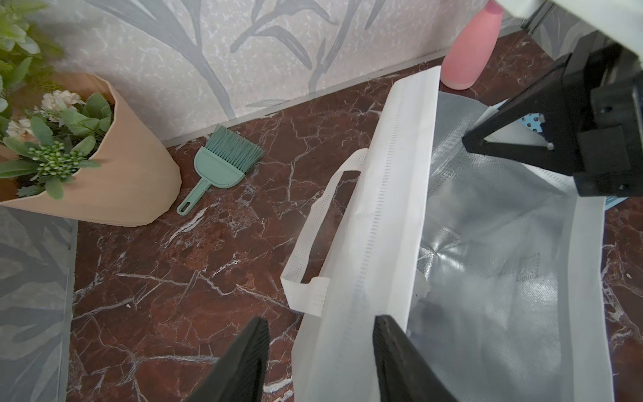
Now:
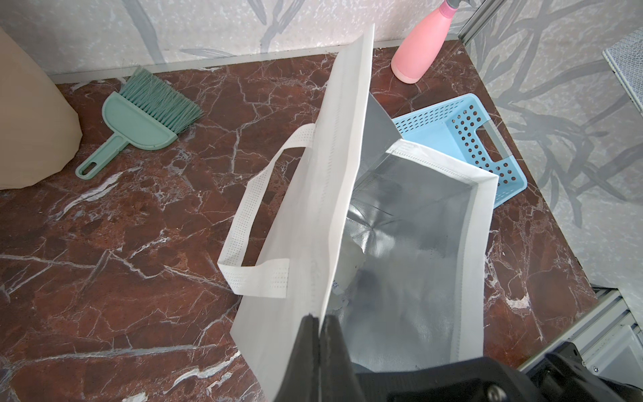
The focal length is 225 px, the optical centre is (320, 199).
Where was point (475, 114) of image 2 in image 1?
hidden
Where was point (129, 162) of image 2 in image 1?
[211, 199]
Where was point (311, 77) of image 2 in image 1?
[356, 104]
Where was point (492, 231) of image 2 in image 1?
[606, 246]
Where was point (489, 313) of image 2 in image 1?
[616, 357]
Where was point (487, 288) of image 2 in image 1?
[608, 323]
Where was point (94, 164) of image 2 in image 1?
[189, 203]
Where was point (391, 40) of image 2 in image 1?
[436, 51]
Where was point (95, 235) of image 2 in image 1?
[188, 259]
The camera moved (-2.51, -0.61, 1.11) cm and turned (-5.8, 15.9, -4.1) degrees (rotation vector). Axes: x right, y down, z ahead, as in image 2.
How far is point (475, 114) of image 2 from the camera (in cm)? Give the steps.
In image 1: hidden, so can't triangulate
Estimated depth ~ 48.5 cm
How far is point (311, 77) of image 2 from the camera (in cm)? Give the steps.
In image 1: (356, 104)
Lens distortion: small, but non-square pixels can throw off triangulation
Estimated depth ~ 49.1 cm
